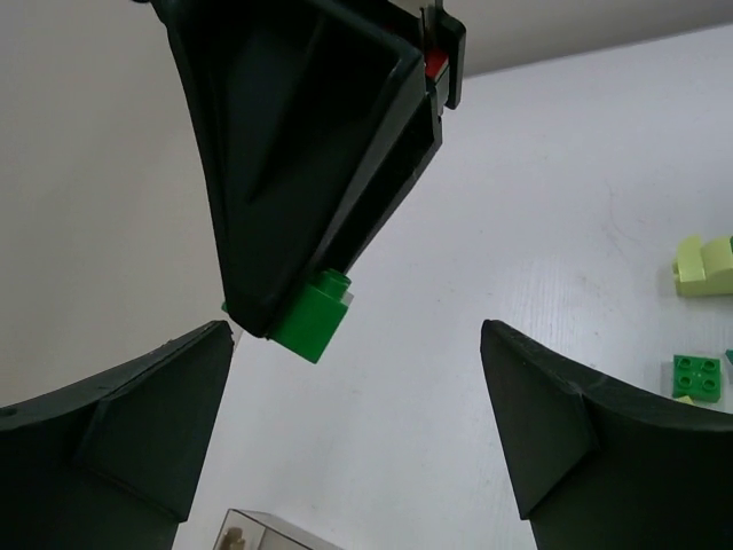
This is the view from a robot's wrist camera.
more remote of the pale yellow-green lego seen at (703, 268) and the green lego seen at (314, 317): The pale yellow-green lego.
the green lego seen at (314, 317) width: 1.4 centimetres.
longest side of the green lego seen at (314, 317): 2.6 centimetres.
